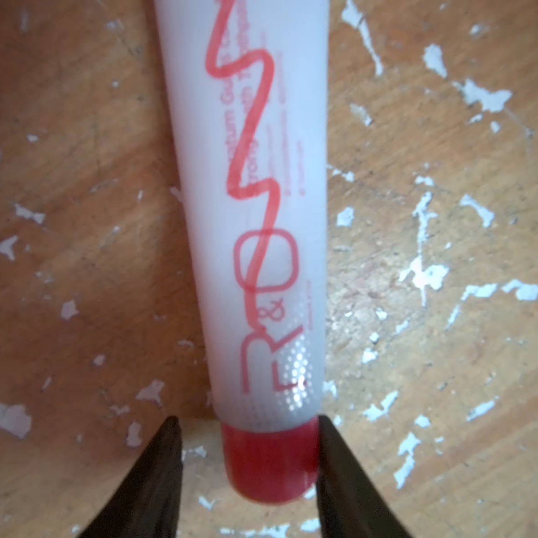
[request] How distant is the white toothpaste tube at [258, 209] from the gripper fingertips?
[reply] 6.8 cm
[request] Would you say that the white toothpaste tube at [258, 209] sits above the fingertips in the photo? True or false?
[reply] true
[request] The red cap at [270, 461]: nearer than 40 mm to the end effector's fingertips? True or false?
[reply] true
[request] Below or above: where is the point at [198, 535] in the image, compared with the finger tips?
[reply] below
